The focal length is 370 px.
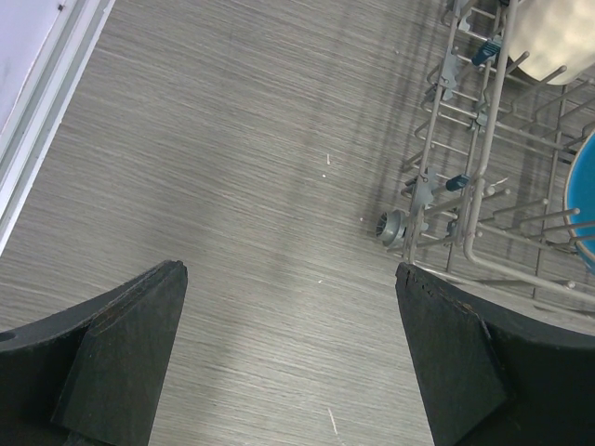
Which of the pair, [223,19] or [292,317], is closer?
[292,317]

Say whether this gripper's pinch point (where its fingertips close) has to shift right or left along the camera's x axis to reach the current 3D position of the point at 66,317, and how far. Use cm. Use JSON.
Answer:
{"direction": "left", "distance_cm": 5.3}

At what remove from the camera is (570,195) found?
328 millimetres

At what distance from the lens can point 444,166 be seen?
376 millimetres

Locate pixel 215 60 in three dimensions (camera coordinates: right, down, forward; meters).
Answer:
(-0.081, -0.160, 0.354)

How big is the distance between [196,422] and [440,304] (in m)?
0.28

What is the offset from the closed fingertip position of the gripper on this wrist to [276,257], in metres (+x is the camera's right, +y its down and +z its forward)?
(-0.017, 0.012, 0.188)

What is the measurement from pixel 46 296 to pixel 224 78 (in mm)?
251

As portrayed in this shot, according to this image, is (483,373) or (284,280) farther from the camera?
(284,280)

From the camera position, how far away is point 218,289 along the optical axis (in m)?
0.33

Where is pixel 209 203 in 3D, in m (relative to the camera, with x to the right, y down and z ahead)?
(-0.081, -0.020, 0.334)

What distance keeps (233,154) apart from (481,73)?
0.28m

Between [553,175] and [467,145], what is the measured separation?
0.337 ft

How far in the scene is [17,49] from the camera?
327 mm

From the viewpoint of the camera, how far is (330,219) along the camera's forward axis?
1.147ft

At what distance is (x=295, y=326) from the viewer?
0.33m

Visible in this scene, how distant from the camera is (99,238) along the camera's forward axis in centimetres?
31.6

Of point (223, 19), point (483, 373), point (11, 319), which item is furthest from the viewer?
point (223, 19)

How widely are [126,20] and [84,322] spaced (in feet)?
1.18

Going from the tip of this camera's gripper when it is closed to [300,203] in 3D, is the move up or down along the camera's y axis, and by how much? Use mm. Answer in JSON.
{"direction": "up", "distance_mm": 38}

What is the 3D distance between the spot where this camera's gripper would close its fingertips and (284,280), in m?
0.19

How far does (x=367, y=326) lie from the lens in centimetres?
34.1

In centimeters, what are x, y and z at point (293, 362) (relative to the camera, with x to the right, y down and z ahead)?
(-0.5, 12.4, 32.6)

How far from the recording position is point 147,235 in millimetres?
322

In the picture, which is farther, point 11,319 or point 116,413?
point 11,319

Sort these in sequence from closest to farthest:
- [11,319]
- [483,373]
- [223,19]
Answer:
[483,373]
[11,319]
[223,19]

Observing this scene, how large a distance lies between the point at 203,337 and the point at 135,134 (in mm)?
194
